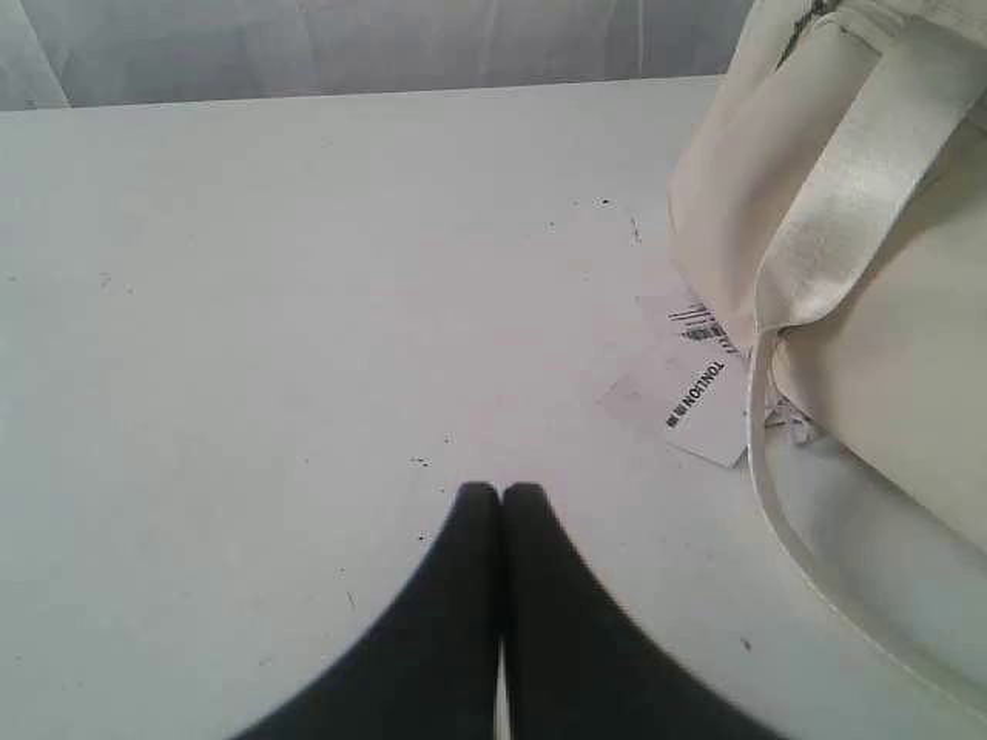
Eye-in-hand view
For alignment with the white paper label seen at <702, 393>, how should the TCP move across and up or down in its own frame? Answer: right 9.3 cm; down 7.2 cm
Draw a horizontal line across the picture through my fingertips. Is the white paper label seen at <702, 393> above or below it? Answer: above
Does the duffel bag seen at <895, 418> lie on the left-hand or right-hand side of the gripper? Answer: right
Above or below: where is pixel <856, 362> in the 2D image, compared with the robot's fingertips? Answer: above
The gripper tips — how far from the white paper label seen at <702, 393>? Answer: approx. 24.1 cm
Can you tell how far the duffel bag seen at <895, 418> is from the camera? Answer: approx. 27.0 cm
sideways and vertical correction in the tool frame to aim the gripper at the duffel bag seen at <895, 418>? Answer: right 14.1 cm; down 5.0 cm
